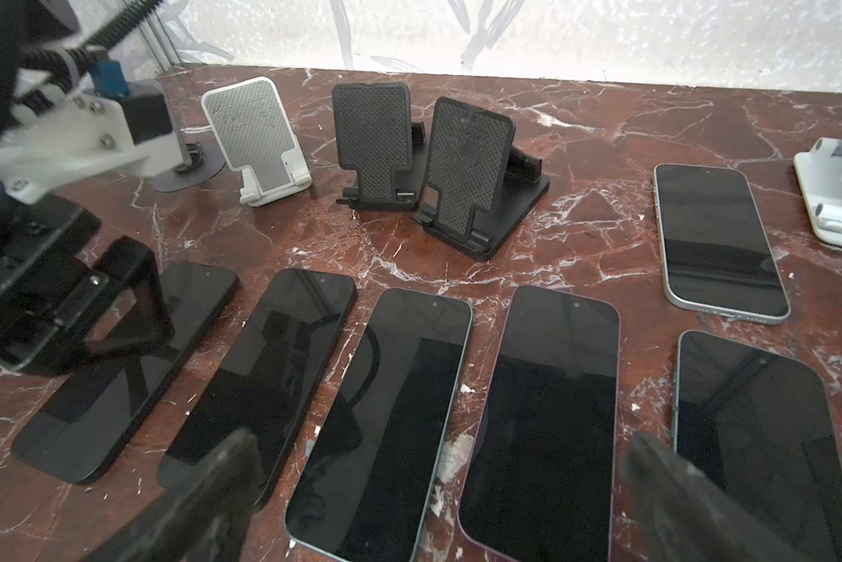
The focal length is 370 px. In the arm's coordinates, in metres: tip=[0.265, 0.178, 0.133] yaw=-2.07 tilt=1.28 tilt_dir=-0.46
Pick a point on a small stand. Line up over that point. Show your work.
Small stand: pixel (488, 180)
Spot straight below the gripper: (464, 543)
Offset right in the picture ≈ 0.034 m
Offset up in the picture ≈ 0.187 m
Picture right, in the arm's axes = (cos(yaw), sin(yaw)) = (cos(-2.07), sin(-2.07)) = (-0.479, -0.878)
Picture up, in the arm's axes = (-sin(yaw), cos(yaw)) = (0.878, -0.479)
Move = offset right × picture right + offset up × picture up = 0.034 × (-0.479, -0.878) + 0.187 × (0.878, -0.479) = (0.148, -0.119) m
New position = tip + move = (0.265, 0.178) + (0.148, -0.119) = (0.413, 0.059) m
Length of the move = √(0.148² + (-0.119)²) = 0.190 m
Lined up before moving (within 0.02 m)? 0.190 ≥ 0.02, so no
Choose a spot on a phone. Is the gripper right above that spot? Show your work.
Phone: pixel (717, 259)
Spot straight below the gripper: (464, 543)
Offset right in the picture ≈ 0.195 m
Offset up in the picture ≈ 0.147 m
Picture right, in the arm's axes = (cos(yaw), sin(yaw)) = (cos(-2.07), sin(-2.07)) = (-0.479, -0.878)
Picture up, in the arm's axes = (-sin(yaw), cos(yaw)) = (0.878, -0.479)
Move = offset right × picture right + offset up × picture up = 0.195 × (-0.479, -0.878) + 0.147 × (0.878, -0.479) = (0.036, -0.242) m
New position = tip + move = (0.265, 0.178) + (0.036, -0.242) = (0.301, -0.064) m
Length of the move = √(0.036² + (-0.242)²) = 0.245 m
Lined up (within 0.02 m)? 0.245 ≥ 0.02, so no
